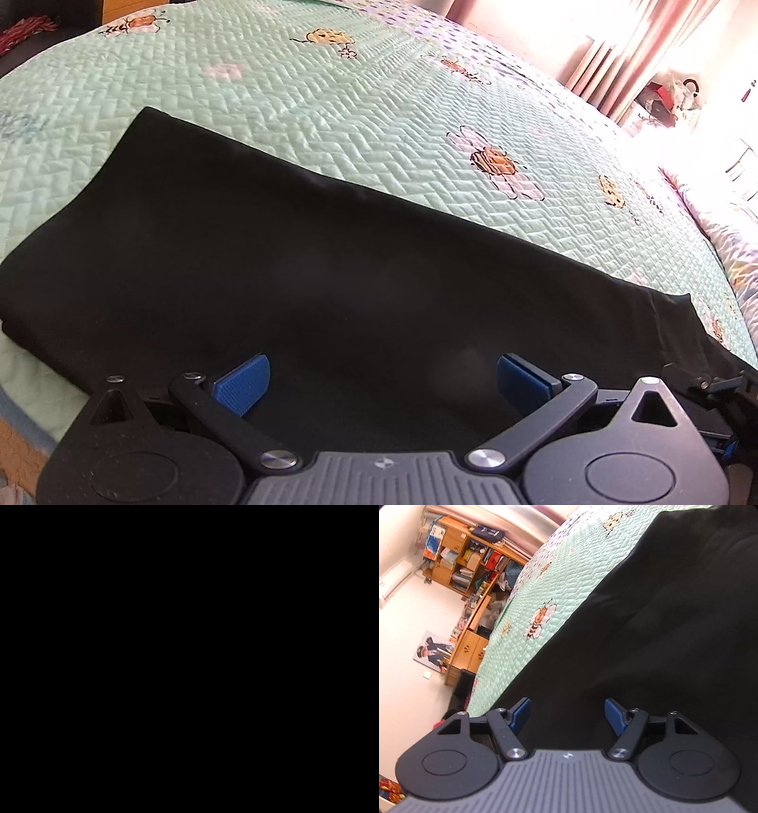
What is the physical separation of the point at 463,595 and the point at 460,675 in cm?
165.3

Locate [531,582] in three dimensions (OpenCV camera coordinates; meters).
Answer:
(-0.176, -0.376, 0.777)

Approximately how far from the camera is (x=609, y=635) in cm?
17.6

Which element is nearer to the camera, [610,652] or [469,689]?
[610,652]

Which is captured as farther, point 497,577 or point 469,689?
point 497,577

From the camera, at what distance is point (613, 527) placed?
0.325 meters

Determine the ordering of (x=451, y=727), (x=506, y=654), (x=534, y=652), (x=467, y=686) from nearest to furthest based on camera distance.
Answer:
(x=451, y=727) → (x=534, y=652) → (x=506, y=654) → (x=467, y=686)

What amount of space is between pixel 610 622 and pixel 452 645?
213.2cm

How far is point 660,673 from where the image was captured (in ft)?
0.397

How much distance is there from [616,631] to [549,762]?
144 millimetres

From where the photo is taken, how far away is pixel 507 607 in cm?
95.5

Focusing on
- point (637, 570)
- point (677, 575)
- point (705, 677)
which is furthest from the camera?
point (637, 570)

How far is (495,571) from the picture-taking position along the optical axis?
1967mm

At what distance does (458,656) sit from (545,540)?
1.661 metres

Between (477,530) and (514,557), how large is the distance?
0.651 m

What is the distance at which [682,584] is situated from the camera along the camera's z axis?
0.123 metres

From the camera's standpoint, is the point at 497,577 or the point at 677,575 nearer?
the point at 677,575

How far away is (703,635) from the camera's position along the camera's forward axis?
0.328 ft

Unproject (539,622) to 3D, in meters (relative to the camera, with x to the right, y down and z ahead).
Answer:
(-0.067, -0.086, 0.400)

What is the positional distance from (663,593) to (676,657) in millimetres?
65

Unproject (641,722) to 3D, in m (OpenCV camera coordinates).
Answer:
(0.035, 0.030, 0.077)

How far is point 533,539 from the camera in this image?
178.5 centimetres

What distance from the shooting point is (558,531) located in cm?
102.7
